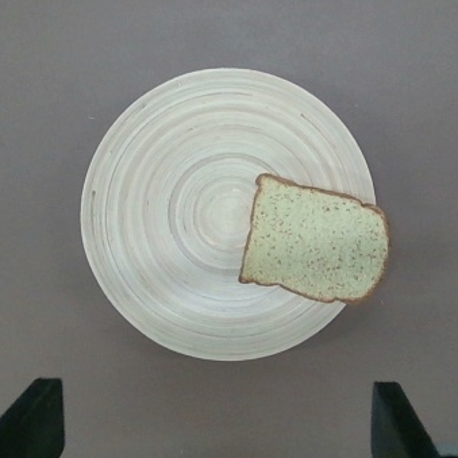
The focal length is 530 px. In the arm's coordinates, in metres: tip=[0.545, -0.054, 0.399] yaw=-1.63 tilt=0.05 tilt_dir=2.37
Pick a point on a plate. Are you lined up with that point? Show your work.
Plate: pixel (177, 164)
Spot straight below the gripper: (255, 207)
Error right in the image ≈ -0.082 m
Error up in the image ≈ 0.044 m
Image right, in the arm's axes = (cos(yaw), sin(yaw)) = (cos(-1.63), sin(-1.63)) = (-0.059, -0.998)
Image up, in the arm's axes = (-sin(yaw), cos(yaw)) = (0.998, -0.059)
Move = error right × image right + error up × image up = -0.082 × (-0.059, -0.998) + 0.044 × (0.998, -0.059) = (0.049, 0.079) m
New position = tip + move = (0.545, -0.054) + (0.049, 0.079) = (0.594, 0.025) m
Distance to move = √(0.049² + 0.079²) = 0.093 m
Lined up (within 0.02 m)? 0.093 ≥ 0.02, so no
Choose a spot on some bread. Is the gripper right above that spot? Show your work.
Bread: pixel (319, 245)
Spot straight below the gripper: (255, 207)
Error right in the image ≈ 0.063 m
Error up in the image ≈ -0.035 m
Image right, in the arm's axes = (cos(yaw), sin(yaw)) = (cos(-1.63), sin(-1.63)) = (-0.059, -0.998)
Image up, in the arm's axes = (-sin(yaw), cos(yaw)) = (0.998, -0.059)
Move = error right × image right + error up × image up = 0.063 × (-0.059, -0.998) + (-0.035) × (0.998, -0.059) = (-0.039, -0.061) m
New position = tip + move = (0.545, -0.054) + (-0.039, -0.061) = (0.506, -0.115) m
Distance to move = √((-0.039)² + (-0.061)²) = 0.072 m
Lined up (within 0.02 m)? 0.072 ≥ 0.02, so no
